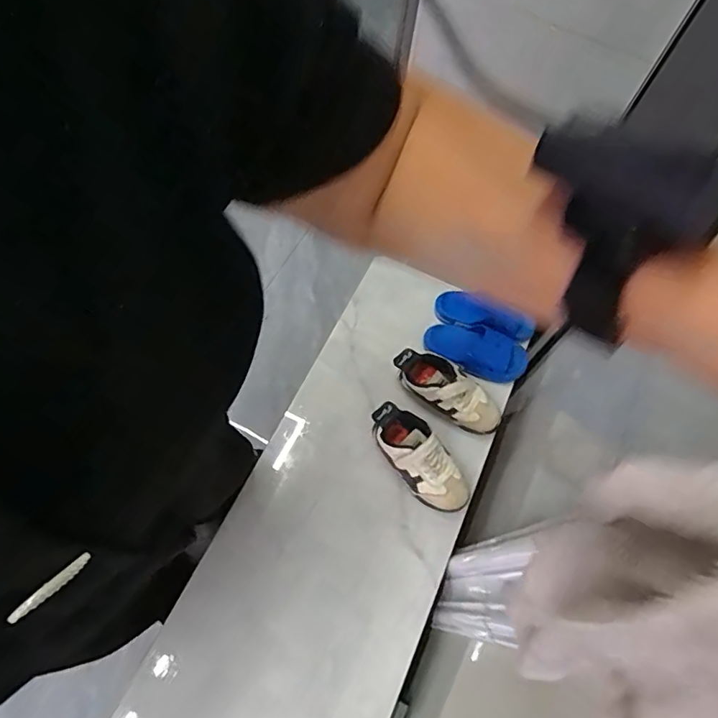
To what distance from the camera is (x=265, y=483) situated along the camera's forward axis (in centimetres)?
80.9

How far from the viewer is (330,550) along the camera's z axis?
774 millimetres

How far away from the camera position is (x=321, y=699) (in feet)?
2.227

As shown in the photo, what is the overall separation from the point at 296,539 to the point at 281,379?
0.596 metres

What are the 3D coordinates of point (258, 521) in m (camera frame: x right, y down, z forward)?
(-0.155, 0.250, 0.788)

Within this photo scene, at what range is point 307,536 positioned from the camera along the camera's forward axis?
0.783 m

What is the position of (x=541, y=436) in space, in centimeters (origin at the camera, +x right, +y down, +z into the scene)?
(29.4, 12.5, 82.1)

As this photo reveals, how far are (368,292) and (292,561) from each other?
0.460 metres

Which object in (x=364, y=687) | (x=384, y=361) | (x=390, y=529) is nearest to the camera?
(x=364, y=687)

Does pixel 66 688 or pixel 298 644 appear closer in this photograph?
pixel 298 644

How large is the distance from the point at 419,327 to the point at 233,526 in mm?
444

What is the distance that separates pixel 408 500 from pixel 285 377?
2.037 feet

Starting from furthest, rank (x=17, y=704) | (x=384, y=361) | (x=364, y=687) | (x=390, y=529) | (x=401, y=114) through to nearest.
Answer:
(x=17, y=704)
(x=384, y=361)
(x=390, y=529)
(x=364, y=687)
(x=401, y=114)

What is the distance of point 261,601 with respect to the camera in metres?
0.738

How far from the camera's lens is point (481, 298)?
0.887m

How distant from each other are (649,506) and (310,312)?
122.2 cm

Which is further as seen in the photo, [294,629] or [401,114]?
[294,629]

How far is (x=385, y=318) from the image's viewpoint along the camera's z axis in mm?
897

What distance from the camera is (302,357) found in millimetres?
1344

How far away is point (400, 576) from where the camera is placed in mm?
748

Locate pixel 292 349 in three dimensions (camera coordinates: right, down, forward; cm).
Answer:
(-17.6, -2.5, 134.7)

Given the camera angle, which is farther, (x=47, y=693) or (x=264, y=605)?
(x=47, y=693)

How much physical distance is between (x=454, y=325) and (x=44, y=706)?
1101 millimetres
